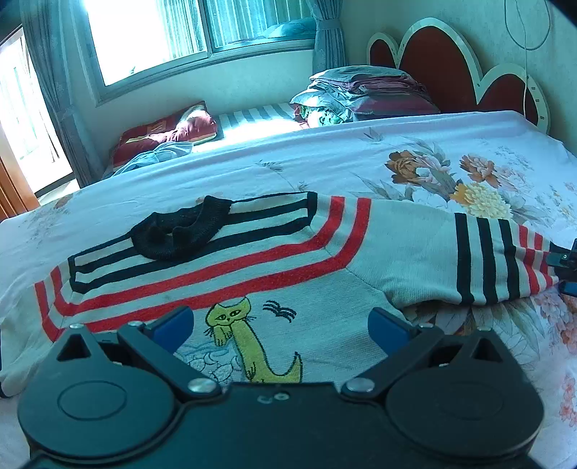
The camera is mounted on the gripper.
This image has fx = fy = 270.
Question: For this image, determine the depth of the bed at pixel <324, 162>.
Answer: about 45.2 cm

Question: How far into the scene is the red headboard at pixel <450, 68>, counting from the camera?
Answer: about 92.2 cm

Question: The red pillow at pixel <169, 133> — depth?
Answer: about 130.8 cm

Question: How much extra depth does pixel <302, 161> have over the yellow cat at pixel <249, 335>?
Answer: about 21.8 cm

